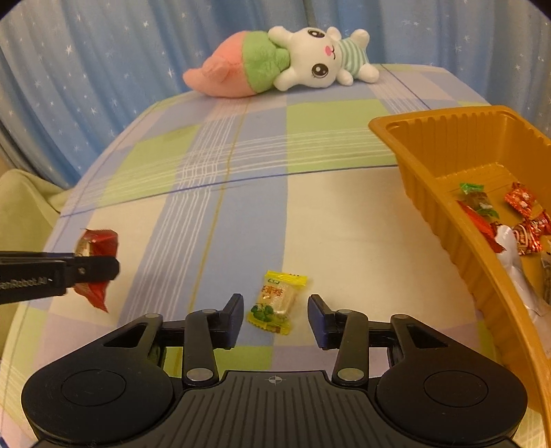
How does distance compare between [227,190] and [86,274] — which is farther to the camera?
[227,190]

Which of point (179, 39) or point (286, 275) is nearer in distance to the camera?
point (286, 275)

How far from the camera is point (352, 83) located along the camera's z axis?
393 millimetres

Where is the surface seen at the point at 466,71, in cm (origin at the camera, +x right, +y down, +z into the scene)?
(57.9, -50.2, 48.6)

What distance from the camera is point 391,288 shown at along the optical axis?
0.17 meters

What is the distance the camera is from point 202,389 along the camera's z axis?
5.1cm

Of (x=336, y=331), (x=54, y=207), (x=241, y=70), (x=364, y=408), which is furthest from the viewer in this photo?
(x=54, y=207)

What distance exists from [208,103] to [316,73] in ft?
0.76

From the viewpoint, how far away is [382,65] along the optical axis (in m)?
0.46

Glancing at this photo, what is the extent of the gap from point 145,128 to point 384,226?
519 millimetres

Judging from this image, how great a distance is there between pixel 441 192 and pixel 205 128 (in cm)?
36.6

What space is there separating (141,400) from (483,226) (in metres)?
0.20

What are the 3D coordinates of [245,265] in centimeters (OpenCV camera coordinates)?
(-2.3, 2.2, 20.7)

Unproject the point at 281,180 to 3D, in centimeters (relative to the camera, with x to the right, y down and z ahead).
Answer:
(0.7, -5.9, 26.1)

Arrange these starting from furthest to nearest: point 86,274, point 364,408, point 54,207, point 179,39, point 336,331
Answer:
point 54,207 → point 179,39 → point 86,274 → point 336,331 → point 364,408

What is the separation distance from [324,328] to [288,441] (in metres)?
0.06

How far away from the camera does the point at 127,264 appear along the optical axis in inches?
9.41

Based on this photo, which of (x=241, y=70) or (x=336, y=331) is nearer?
(x=336, y=331)

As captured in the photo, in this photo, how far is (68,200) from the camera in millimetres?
381

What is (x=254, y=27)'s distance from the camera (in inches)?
20.95

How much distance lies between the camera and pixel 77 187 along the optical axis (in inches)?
15.74

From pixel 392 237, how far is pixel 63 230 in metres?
0.46

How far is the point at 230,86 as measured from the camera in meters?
0.40
